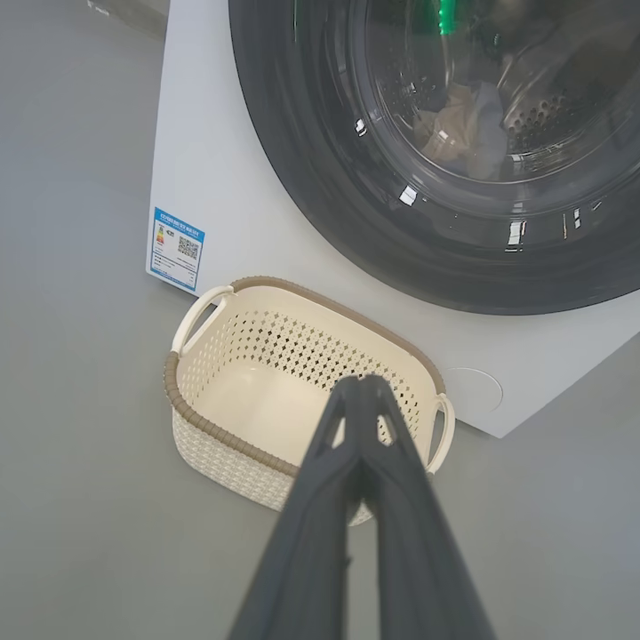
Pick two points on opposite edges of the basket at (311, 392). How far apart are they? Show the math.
Actual size ≈ 23.3 cm
Opposite edges: (257, 501), (352, 311)
Size in pixels = √((352 − 257)² + (501 − 311)²) = 212 px
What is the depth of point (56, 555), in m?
0.36
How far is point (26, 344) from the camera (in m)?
0.47
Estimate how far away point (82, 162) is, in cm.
67.3
